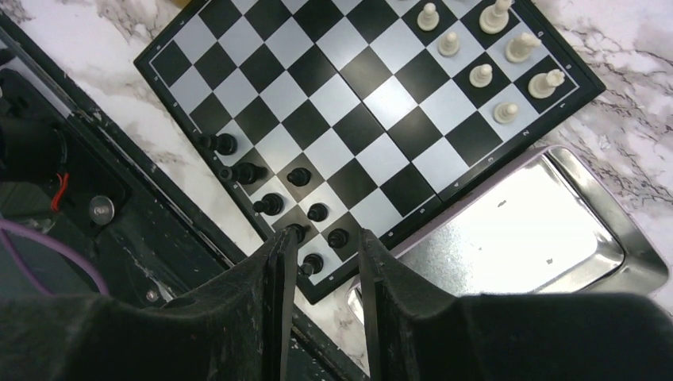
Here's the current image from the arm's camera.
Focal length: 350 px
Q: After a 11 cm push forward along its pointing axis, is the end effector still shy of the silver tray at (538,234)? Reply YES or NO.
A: NO
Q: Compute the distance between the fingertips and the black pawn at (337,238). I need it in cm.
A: 13.7
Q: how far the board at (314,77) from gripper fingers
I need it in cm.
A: 17.9
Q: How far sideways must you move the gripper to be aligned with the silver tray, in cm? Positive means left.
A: -16.4
